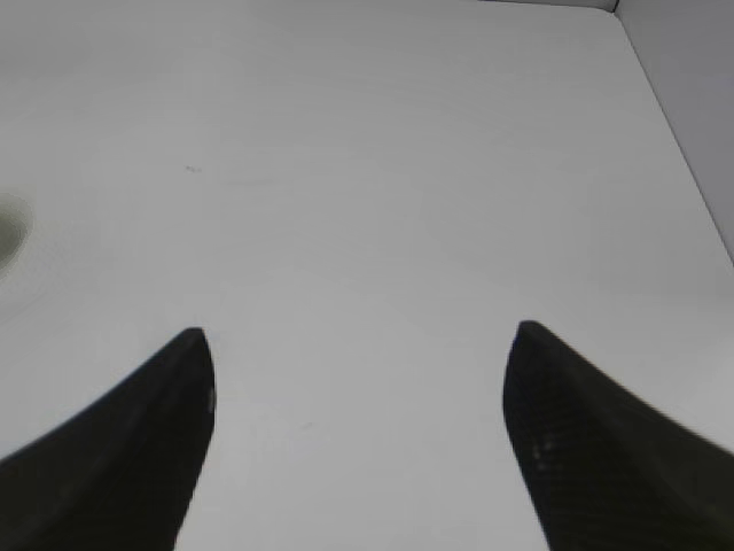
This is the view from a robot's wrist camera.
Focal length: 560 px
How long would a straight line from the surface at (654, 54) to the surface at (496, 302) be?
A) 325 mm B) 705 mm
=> A)
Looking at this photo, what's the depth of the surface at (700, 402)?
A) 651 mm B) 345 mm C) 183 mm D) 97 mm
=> B)
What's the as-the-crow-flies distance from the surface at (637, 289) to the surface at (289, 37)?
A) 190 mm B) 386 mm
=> B)
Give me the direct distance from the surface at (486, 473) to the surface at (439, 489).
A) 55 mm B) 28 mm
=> B)
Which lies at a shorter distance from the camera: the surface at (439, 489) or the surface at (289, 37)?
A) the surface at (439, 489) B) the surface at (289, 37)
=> A)
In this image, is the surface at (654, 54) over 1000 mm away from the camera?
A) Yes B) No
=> B)
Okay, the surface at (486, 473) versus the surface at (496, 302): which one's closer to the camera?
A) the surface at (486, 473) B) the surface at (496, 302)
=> A)
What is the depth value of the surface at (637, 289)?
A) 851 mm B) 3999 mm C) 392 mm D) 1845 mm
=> C)
